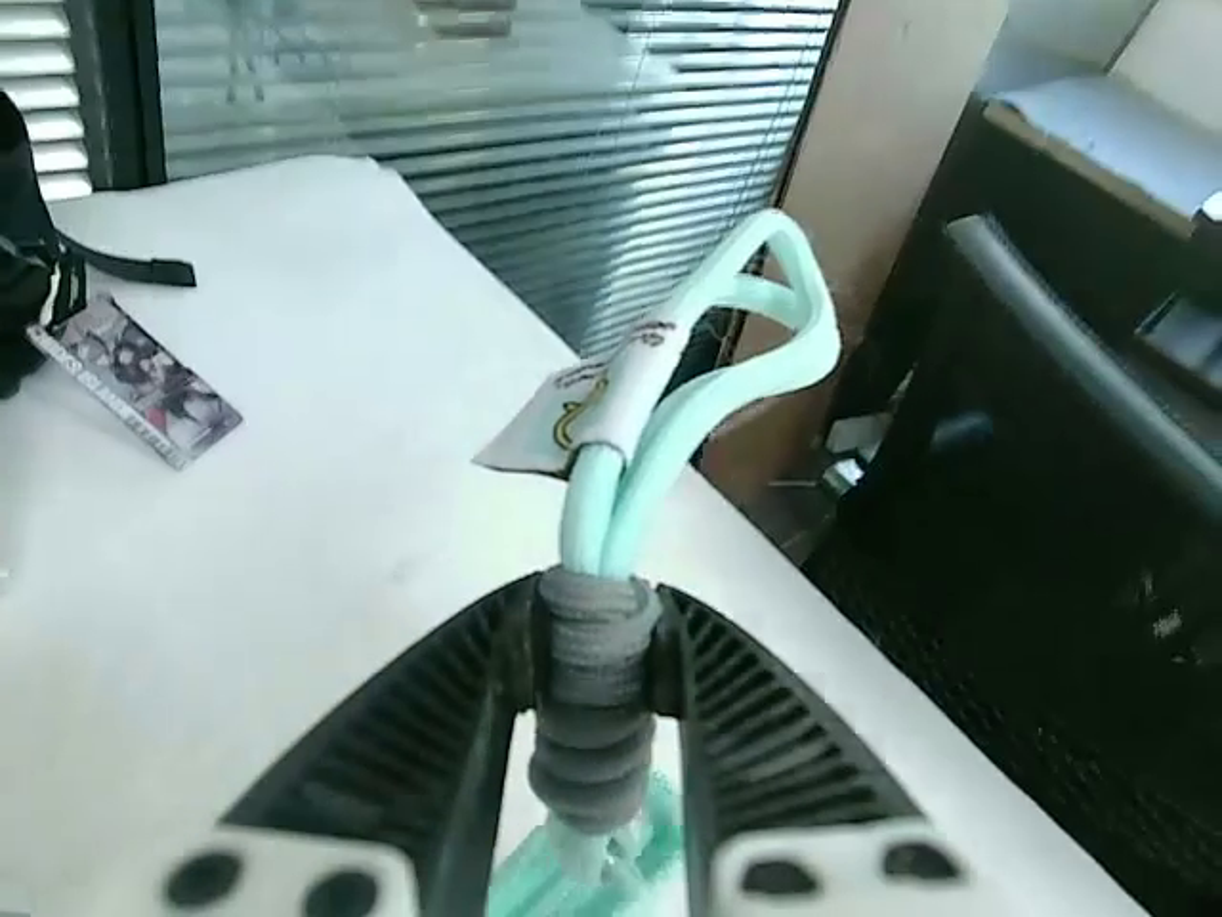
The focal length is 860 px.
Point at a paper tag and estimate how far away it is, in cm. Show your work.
Pixel: (600, 400)
Edges: (540, 473), (674, 324)
Apparent size = √((674 - 540)² + (473 - 324)²) = 200 px
Actual size ≈ 3.2 cm
Distance from the camera = focal length · actual size / apparent size = 860 · 3.2 / 200 = 13.8 cm
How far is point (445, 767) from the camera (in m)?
0.091
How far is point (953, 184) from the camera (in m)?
1.374
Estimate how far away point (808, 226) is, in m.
1.107
